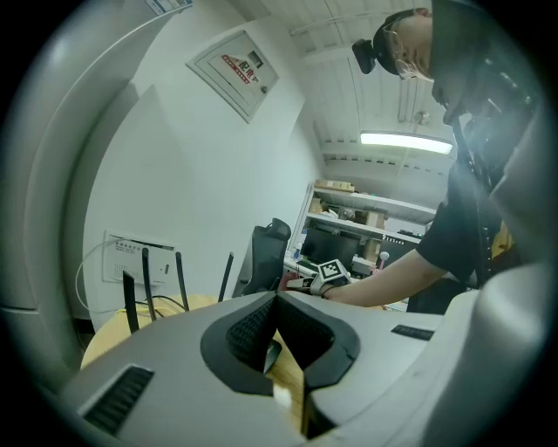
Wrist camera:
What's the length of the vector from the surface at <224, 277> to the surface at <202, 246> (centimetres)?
44.4

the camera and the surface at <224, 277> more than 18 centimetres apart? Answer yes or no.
yes

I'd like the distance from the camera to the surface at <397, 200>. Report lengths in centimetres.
230.4

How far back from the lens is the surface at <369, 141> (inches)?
52.0

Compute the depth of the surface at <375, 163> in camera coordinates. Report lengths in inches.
83.9

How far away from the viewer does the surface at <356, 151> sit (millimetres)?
1924

